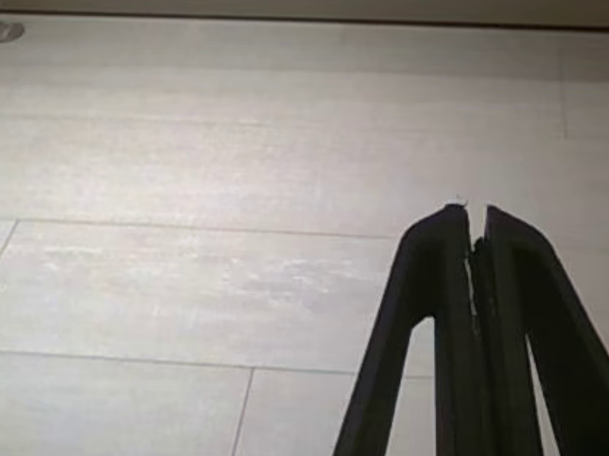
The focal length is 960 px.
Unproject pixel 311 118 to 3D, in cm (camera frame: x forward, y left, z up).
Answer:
(124.6, -1.4, 14.2)

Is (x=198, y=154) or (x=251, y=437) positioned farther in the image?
(x=198, y=154)

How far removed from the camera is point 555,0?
133.1 cm

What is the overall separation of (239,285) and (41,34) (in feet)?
1.996

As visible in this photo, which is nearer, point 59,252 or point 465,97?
point 59,252

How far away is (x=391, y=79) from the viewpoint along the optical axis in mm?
1296

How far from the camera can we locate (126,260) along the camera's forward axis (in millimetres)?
1075

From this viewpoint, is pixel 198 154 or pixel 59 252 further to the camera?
pixel 198 154

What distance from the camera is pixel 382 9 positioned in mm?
1384

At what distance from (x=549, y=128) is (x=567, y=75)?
0.406 ft

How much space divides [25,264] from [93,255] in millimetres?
73

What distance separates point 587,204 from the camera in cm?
109.4

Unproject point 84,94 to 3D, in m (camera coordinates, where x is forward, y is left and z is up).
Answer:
(1.315, 0.289, 0.178)

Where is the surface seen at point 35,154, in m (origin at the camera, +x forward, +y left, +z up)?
(1.229, 0.330, 0.091)

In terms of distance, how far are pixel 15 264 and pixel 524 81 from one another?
68.8 centimetres

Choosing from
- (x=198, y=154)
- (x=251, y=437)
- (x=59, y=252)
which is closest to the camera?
(x=251, y=437)

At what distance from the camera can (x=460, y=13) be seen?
53.90 inches

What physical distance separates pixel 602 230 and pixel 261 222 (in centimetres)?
38.9

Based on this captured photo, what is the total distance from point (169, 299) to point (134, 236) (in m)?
0.111

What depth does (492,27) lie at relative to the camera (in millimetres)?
1378

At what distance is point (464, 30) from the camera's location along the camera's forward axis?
1.376 m

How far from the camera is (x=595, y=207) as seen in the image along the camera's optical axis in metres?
1.089

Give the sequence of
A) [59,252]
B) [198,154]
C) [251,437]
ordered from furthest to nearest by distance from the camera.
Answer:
[198,154], [59,252], [251,437]
